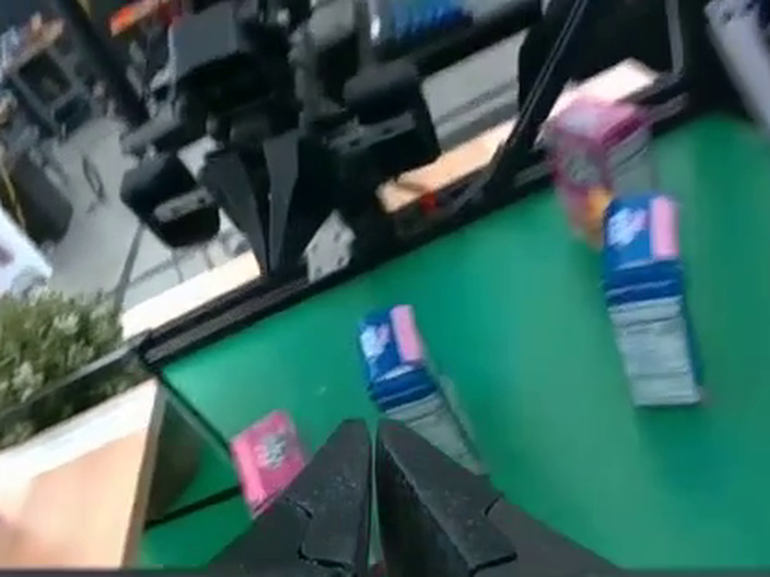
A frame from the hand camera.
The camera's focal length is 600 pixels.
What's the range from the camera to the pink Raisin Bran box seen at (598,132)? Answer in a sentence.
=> The camera is separated from the pink Raisin Bran box seen at (598,132) by 43.9 centimetres.
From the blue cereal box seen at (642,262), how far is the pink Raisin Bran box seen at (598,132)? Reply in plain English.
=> Straight-line distance, the blue cereal box seen at (642,262) to the pink Raisin Bran box seen at (598,132): 15.7 centimetres.
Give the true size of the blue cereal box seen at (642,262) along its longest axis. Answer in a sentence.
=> The length of the blue cereal box seen at (642,262) is about 13.8 centimetres.
